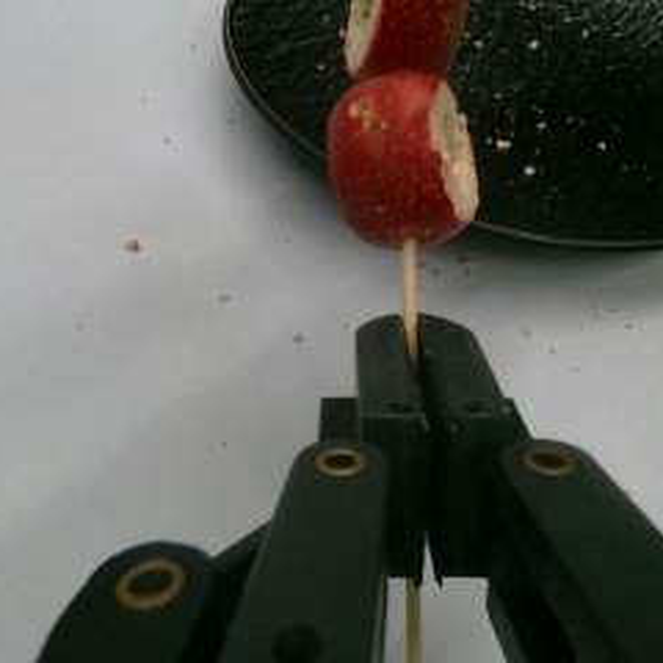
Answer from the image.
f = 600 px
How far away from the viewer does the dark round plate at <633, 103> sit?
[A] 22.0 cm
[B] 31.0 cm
A
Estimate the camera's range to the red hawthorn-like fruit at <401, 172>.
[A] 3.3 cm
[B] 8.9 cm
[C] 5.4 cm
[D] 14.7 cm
B
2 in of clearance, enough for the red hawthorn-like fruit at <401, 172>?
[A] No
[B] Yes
B
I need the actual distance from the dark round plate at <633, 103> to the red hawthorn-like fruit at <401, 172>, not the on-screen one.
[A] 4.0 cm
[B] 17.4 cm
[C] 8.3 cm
B
